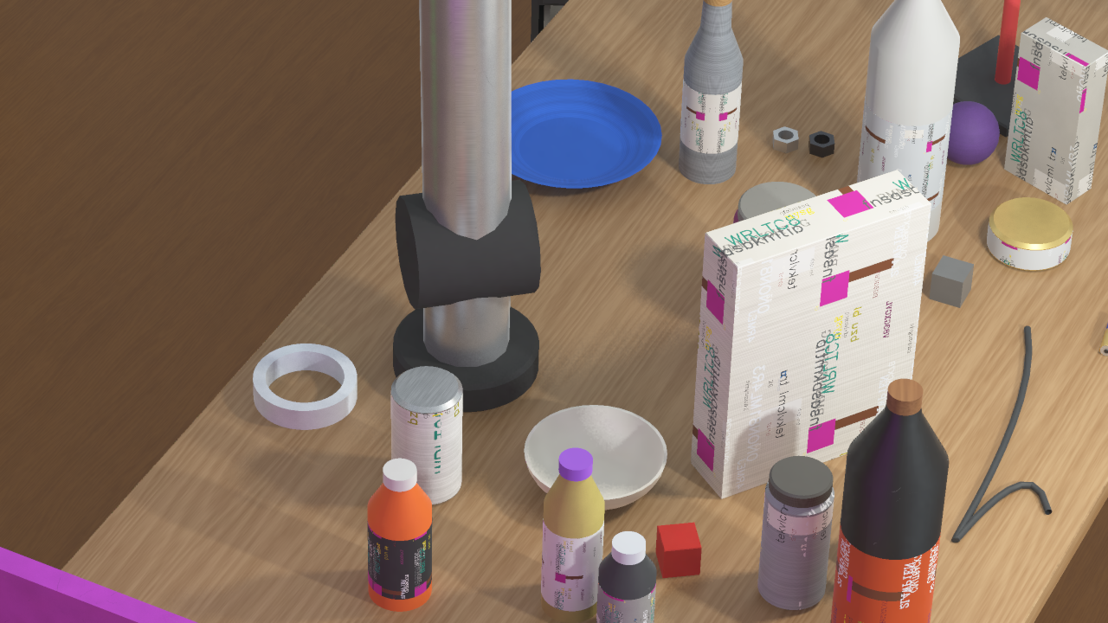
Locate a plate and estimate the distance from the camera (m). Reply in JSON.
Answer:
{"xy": [580, 133], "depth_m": 4.009}

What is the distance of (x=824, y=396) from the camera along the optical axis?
3.566m

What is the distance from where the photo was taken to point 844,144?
4.012 m

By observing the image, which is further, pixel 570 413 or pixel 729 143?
pixel 729 143

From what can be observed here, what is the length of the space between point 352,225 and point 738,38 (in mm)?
968

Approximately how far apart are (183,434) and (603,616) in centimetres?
48.5

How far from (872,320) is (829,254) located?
11.2 centimetres

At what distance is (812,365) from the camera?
11.584ft

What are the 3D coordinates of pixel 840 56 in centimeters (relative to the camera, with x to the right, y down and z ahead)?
(31.1, -27.7, 413.5)

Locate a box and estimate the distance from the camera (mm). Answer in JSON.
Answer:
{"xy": [1056, 110], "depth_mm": 3887}

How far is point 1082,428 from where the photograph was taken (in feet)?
12.039

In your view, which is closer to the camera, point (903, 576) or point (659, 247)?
point (903, 576)

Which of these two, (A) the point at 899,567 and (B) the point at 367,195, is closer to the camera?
(A) the point at 899,567

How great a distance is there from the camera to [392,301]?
379.3 cm

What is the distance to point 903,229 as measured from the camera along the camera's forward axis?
3482 millimetres

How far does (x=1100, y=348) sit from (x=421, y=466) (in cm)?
70.6

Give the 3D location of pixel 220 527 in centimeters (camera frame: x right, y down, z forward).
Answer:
(-30.9, 20.0, 353.3)

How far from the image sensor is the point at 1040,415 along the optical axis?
368.3cm

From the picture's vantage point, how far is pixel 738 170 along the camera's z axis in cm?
397.4
